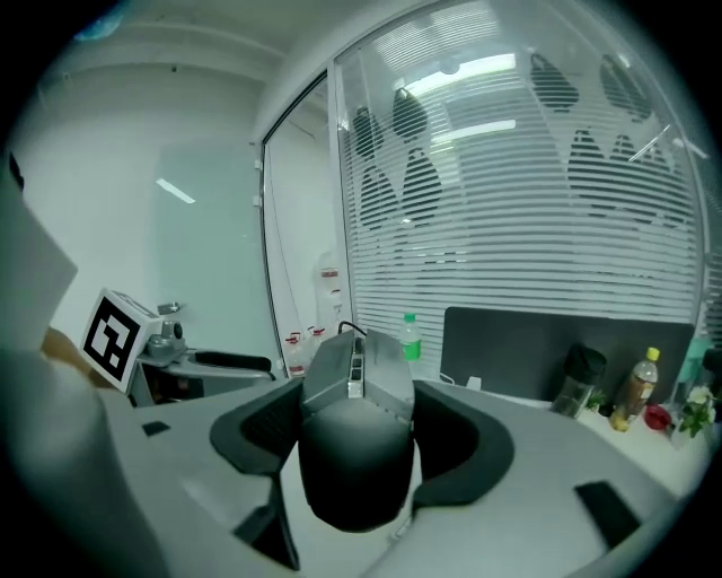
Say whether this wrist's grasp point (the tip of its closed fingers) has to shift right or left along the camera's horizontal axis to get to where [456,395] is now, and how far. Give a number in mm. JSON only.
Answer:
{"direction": "right", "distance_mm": 56}

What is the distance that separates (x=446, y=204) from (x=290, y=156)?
190.0 centimetres

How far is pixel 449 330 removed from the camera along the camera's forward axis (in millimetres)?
415

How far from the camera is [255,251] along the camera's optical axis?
115.5cm

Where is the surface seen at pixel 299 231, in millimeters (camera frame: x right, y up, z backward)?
(-642, 659, -1664)

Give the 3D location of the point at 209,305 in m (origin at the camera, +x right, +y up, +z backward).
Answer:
(-1.086, -0.074, -0.982)

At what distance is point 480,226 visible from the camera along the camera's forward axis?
0.39 metres

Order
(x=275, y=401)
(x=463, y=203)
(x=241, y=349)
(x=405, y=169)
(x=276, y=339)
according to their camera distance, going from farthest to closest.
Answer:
(x=276, y=339) > (x=241, y=349) > (x=405, y=169) > (x=463, y=203) > (x=275, y=401)

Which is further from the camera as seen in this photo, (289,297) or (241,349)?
(289,297)

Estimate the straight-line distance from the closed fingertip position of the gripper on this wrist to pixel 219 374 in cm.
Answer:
11.3

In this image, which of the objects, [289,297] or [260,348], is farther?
[289,297]

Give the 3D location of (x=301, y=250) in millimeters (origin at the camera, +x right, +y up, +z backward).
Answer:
(-620, 472, -1703)

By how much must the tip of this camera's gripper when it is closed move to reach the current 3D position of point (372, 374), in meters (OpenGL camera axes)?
(0.014, 0.006, 0.011)

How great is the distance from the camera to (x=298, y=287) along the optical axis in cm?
170.4

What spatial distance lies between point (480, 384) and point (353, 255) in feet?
1.96

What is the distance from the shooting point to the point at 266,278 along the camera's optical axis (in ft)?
4.04

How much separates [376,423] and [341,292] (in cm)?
61.3

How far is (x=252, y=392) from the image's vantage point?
0.07m

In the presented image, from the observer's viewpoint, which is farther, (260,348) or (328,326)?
(328,326)

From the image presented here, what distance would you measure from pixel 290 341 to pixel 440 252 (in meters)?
1.46

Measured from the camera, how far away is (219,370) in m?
0.12

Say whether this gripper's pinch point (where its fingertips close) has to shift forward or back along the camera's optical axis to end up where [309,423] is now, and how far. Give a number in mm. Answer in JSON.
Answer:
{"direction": "back", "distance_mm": 28}

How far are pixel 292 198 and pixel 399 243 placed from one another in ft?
5.12

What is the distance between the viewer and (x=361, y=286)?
25.79 inches

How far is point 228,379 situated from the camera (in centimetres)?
11.5

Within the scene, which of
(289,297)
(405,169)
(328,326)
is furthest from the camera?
(328,326)

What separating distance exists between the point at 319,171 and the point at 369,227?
5.991 ft
